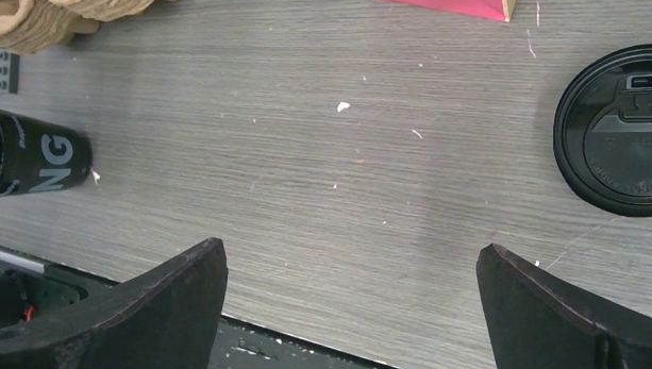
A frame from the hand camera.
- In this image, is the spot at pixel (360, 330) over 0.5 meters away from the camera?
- No.
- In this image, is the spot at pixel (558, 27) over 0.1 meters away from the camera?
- Yes.
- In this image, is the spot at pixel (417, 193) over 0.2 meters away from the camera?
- Yes.
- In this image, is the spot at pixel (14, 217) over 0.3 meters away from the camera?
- Yes.
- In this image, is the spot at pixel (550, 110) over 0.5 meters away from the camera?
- No.
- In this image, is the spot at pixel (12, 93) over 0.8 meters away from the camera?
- No.
